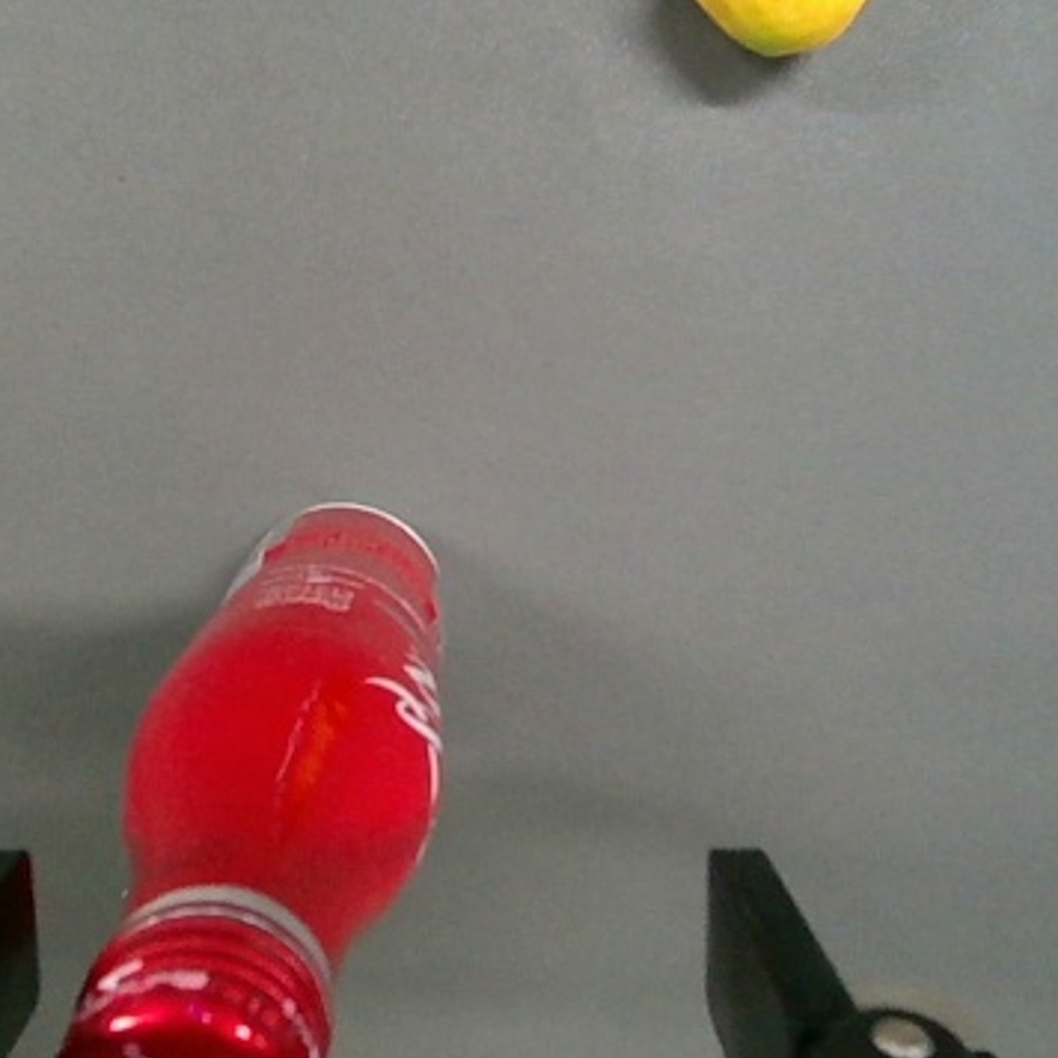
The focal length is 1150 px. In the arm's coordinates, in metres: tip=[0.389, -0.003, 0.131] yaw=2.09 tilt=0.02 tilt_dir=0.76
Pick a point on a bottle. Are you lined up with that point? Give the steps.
Bottle: at (271, 866)
Going straight down, the gripper lands at: (357, 873)
Gap right in the image ≈ -0.008 m
Gap up in the image ≈ 0.012 m
Image right, in the arm's axes = (cos(yaw), sin(yaw)) = (cos(2.09), sin(2.09)) = (-0.496, 0.868)
Image up, in the arm's axes = (-sin(yaw), cos(yaw)) = (-0.868, -0.496)
Move = gap right × image right + gap up × image up = -0.008 × (-0.496, 0.868) + 0.012 × (-0.868, -0.496) = (-0.006, -0.013) m
Goal = tip + move = (0.389, -0.003) + (-0.006, -0.013) = (0.383, -0.016) m
Distance to move = √((-0.006)² + (-0.013)²) = 0.014 m
Lined up (within 0.02 m)? 0.014 < 0.02, so yes
